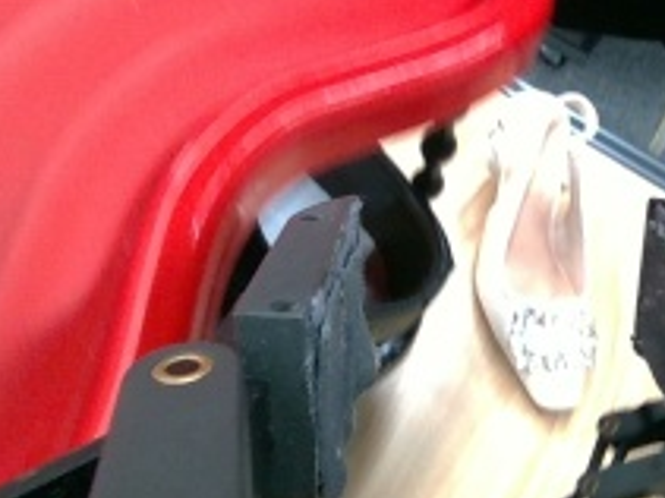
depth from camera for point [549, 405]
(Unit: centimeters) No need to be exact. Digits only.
42
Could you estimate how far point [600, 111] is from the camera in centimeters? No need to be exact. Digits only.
145
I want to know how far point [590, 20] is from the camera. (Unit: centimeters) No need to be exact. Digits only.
136
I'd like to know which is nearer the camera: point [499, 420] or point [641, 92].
point [499, 420]
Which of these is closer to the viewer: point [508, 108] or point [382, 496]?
point [382, 496]
